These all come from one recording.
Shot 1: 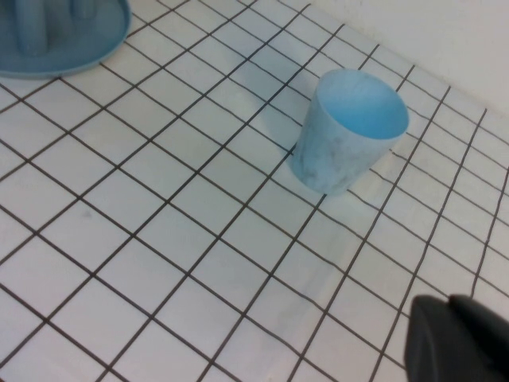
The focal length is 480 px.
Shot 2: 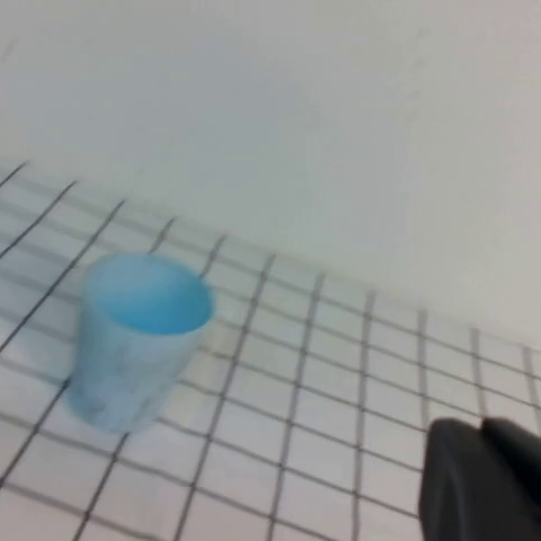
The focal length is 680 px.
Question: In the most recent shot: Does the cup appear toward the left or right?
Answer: Left

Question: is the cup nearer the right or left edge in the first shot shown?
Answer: Right

